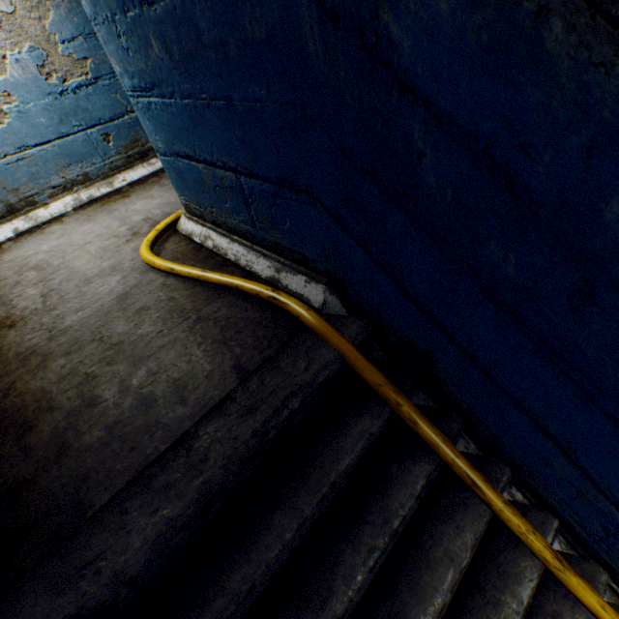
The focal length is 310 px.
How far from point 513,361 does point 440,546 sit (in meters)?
0.86

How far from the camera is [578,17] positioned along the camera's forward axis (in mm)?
513

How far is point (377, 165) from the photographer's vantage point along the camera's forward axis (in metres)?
0.95

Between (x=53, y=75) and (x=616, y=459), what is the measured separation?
469cm

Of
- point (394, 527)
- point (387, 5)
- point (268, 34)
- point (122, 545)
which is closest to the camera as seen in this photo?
point (387, 5)

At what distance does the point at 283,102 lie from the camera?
106 centimetres

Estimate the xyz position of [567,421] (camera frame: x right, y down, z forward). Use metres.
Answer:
(0.87, 0.38, 1.04)

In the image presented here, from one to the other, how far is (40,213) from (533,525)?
463 centimetres

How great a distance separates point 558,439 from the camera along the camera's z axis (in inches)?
44.2

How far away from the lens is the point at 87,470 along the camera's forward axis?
1246 millimetres

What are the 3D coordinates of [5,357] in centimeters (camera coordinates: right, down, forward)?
(-180, 28, 183)

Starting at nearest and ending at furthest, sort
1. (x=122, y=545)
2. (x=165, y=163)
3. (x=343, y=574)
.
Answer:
1. (x=122, y=545)
2. (x=343, y=574)
3. (x=165, y=163)

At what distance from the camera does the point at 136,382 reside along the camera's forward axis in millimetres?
1522

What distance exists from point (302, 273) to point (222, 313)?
52 cm

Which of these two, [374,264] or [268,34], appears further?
[374,264]

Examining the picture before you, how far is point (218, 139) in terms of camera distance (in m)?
1.48

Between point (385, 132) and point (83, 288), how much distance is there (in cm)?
230

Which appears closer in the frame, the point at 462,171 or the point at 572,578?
the point at 462,171

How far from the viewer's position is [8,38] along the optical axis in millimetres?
2611

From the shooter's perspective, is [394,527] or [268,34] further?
[394,527]

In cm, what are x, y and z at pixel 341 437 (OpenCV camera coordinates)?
(14, 55, 132)

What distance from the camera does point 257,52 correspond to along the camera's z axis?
101 cm

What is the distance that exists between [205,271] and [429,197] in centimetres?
143
